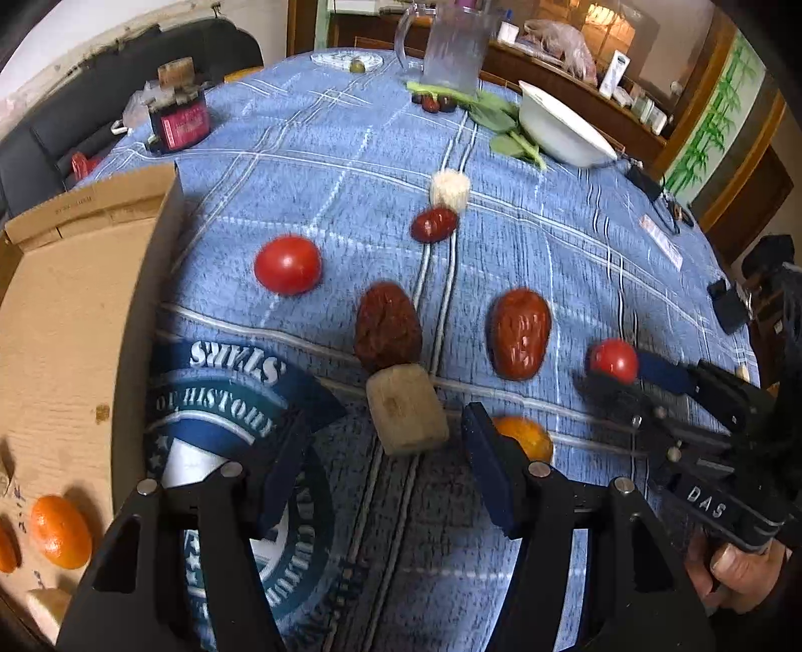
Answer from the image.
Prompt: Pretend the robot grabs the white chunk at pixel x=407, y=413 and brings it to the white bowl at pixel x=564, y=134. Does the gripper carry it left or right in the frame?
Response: Right

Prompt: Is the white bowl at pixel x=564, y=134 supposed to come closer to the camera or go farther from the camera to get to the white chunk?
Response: Closer

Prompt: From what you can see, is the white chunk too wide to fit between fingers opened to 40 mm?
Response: No

